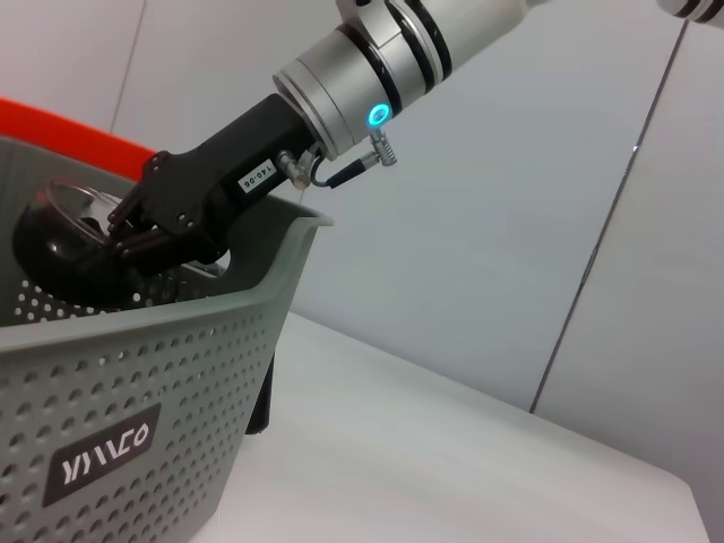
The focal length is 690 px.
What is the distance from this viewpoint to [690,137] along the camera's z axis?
0.807 metres

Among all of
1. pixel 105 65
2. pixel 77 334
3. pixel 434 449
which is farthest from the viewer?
pixel 105 65

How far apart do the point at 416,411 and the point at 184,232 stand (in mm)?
405

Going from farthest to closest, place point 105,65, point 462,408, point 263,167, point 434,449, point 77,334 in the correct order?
point 105,65 → point 462,408 → point 434,449 → point 263,167 → point 77,334

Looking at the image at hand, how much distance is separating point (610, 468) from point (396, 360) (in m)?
0.276

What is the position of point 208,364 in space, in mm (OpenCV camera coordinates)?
(-65, 39, 306)

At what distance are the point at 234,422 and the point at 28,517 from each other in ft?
0.506

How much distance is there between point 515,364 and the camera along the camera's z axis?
2.892 ft

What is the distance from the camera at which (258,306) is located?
0.313 m

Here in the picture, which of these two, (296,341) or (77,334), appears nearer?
(77,334)

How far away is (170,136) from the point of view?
0.999 metres

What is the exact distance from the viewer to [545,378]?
872mm

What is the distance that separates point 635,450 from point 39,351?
2.624ft

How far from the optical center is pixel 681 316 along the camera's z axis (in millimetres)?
819

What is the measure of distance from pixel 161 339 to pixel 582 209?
69.3cm

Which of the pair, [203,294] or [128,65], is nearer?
[203,294]

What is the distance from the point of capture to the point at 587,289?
850 mm

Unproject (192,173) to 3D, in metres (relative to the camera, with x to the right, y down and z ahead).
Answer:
(-0.092, -0.058, 0.391)

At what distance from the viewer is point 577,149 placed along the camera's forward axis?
0.845m

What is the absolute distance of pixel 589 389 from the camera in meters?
0.856

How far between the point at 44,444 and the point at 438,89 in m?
0.764

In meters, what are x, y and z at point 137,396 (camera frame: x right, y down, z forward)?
(-0.081, 0.045, 0.257)
